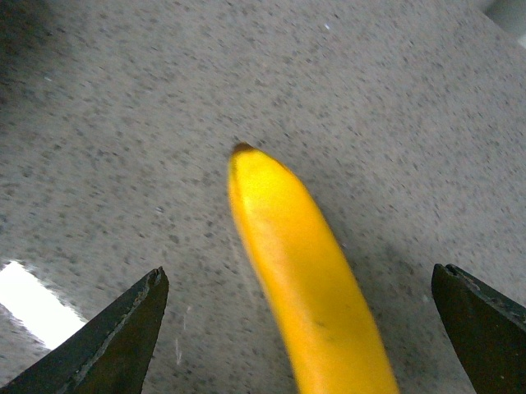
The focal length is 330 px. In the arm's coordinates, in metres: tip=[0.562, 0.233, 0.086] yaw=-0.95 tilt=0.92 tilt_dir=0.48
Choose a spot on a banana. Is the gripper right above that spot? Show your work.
Banana: pixel (288, 247)
Spot straight below the gripper: (279, 279)
Gap right in the picture: about 0.002 m
Gap up in the picture: about 0.012 m
Picture right, in the arm's axes = (cos(yaw), sin(yaw)) = (cos(-0.95), sin(-0.95)) = (0.582, -0.813)
Picture up, in the arm's axes = (-sin(yaw), cos(yaw)) = (0.813, 0.582)
Move = gap right * picture right + gap up * picture up = 0.002 * (0.582, -0.813) + 0.012 * (0.813, 0.582) = (0.011, 0.005) m
Goal = tip + move = (0.562, 0.233) + (0.011, 0.005) = (0.573, 0.238) m
Distance to move = sqrt(0.011^2 + 0.005^2) = 0.012 m
Lined up (within 0.02 m)? 0.012 < 0.02, so yes
